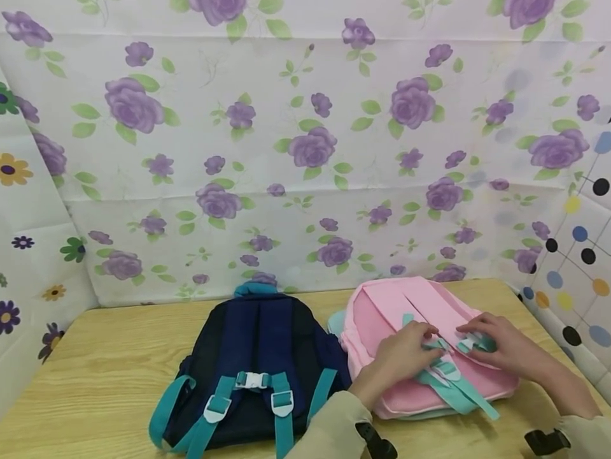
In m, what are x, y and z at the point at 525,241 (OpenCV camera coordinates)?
(0.492, 0.029, 0.681)

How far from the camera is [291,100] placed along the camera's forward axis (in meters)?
0.521

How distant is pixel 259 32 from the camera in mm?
457

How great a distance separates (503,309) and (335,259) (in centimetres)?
39.4

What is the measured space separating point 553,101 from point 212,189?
646 millimetres

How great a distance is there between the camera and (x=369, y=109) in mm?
537

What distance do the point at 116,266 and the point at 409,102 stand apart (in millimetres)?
678

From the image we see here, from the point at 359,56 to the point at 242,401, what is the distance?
626mm

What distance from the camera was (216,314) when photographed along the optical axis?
64.0 cm

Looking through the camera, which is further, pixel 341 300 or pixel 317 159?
pixel 341 300

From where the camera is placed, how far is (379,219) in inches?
26.04

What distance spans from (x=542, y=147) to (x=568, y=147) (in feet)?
0.125

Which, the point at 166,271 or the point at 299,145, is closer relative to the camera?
the point at 299,145

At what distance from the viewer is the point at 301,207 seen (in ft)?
2.100

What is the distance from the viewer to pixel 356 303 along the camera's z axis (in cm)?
65.0

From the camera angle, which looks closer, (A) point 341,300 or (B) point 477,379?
(B) point 477,379

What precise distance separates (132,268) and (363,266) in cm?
51.0

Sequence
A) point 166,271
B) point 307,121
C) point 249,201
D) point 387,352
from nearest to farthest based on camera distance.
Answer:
point 387,352
point 307,121
point 249,201
point 166,271

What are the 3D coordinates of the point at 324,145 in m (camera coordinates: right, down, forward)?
(0.035, -0.170, 0.573)

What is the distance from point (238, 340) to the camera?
23.11 inches

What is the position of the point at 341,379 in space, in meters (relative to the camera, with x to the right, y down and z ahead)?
(0.058, 0.271, 0.506)

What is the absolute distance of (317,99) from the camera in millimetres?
524

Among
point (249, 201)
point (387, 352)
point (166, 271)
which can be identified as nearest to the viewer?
point (387, 352)
